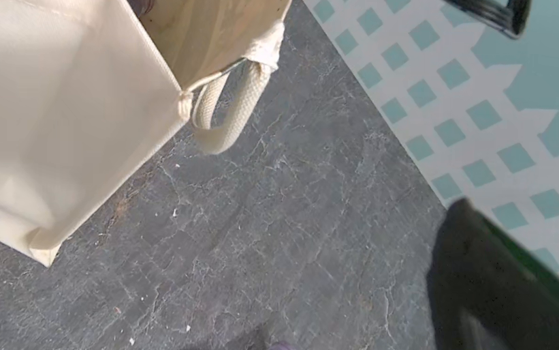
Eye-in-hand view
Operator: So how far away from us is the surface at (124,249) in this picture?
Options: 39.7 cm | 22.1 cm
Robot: 39.7 cm
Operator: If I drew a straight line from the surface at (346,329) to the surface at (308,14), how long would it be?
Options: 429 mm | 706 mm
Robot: 429 mm
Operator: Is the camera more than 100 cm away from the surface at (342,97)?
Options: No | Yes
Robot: No
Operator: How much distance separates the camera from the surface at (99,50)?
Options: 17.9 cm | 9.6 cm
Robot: 17.9 cm
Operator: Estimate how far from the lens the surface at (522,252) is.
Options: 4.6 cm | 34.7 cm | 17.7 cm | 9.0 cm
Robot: 9.0 cm
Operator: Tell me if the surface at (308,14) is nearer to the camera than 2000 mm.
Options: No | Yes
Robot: Yes
